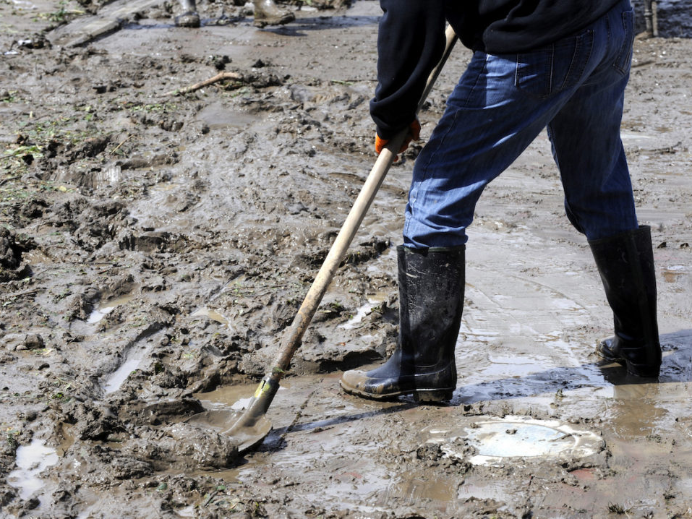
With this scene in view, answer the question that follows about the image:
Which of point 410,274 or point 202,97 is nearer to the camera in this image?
point 410,274

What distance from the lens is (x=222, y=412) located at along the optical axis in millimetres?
5318

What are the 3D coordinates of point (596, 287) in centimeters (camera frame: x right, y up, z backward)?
(118, -13, -714)

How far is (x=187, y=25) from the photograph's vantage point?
18191mm

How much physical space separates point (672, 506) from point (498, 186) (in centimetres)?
585

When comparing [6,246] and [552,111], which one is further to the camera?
[6,246]

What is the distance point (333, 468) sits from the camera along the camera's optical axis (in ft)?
15.0

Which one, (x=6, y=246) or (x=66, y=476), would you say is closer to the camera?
(x=66, y=476)

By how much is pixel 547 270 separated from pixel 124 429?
3.12 meters

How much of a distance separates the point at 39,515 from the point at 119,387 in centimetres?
148

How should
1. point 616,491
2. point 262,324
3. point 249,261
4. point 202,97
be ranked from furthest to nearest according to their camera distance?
1. point 202,97
2. point 249,261
3. point 262,324
4. point 616,491

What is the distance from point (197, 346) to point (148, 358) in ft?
0.78

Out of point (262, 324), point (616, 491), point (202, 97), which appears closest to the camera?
point (616, 491)

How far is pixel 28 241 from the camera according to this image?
7.92 meters

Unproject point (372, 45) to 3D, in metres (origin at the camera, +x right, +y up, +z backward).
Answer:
(0.29, 2.37, -16.83)

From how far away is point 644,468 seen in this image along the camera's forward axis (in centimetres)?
436

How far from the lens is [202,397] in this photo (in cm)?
560

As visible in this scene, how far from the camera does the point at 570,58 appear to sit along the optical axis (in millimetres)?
4434

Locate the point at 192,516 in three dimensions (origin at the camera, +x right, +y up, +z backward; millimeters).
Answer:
(-419, -703, -4146)

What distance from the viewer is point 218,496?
4.28m

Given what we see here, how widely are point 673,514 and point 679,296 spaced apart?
3.00 metres

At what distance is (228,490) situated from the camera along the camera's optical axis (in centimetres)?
435

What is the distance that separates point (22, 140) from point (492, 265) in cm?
448
